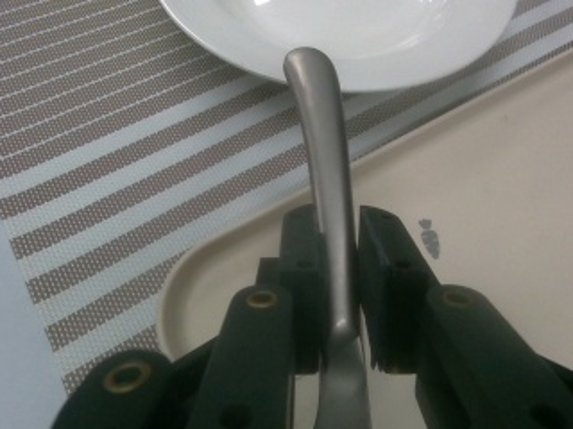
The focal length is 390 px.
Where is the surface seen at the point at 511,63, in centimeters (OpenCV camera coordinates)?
(13.9, -9.3, 23.3)

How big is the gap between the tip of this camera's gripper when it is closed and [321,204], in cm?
1.9

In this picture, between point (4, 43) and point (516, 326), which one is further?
point (4, 43)

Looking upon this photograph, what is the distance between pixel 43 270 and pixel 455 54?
22.0 cm

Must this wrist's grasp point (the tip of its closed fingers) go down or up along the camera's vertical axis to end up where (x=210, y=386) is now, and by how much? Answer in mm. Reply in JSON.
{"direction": "down", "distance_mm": 16}

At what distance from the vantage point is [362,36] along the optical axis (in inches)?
9.05

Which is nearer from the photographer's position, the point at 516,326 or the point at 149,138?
the point at 516,326

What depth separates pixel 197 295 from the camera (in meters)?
0.167

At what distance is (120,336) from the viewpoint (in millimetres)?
162

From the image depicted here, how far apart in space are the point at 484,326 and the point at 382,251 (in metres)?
0.025

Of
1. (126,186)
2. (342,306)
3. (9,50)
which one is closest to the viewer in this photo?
(342,306)

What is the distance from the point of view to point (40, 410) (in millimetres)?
150

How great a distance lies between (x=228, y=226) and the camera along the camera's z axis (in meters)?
0.168

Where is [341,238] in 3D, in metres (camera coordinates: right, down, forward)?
(0.013, 0.006, 0.094)

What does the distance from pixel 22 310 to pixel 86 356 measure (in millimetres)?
35

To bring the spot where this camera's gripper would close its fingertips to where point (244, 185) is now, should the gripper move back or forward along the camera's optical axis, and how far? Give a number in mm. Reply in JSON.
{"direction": "forward", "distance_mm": 81}

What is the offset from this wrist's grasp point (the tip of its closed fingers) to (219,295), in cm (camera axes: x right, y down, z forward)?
(-4.3, 2.8, 5.5)

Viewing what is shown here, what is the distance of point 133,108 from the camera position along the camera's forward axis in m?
0.209

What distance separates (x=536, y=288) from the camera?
0.174 metres

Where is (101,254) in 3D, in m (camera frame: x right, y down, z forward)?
(-0.083, 0.018, 0.176)

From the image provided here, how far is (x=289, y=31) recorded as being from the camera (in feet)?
0.751

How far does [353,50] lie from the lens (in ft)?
0.733

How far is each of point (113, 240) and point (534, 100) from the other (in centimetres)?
23.9

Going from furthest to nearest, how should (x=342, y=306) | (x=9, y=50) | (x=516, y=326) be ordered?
(x=9, y=50), (x=516, y=326), (x=342, y=306)

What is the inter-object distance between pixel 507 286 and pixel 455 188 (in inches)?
2.07

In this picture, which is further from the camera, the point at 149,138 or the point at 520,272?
the point at 149,138

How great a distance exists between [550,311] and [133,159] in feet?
0.688
